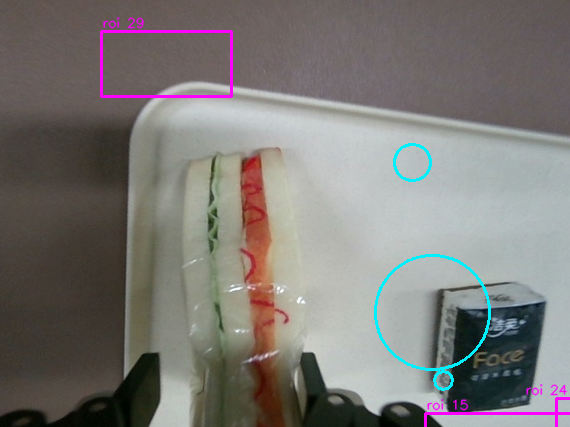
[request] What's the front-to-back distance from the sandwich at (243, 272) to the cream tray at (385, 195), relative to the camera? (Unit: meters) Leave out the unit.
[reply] 0.072
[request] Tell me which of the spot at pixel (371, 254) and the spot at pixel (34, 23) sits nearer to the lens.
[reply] spot at pixel (34, 23)
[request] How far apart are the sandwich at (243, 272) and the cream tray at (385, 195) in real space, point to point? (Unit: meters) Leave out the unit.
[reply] 0.108
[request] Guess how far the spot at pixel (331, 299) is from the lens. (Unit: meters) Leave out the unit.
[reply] 0.227
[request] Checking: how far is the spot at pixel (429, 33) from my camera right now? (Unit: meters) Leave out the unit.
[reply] 0.202
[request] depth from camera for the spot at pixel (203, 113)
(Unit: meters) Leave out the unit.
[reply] 0.195
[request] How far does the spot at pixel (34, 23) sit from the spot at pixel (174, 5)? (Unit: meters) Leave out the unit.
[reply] 0.066
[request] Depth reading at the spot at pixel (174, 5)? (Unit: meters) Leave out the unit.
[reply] 0.183
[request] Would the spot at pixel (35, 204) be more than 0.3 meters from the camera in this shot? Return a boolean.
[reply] False
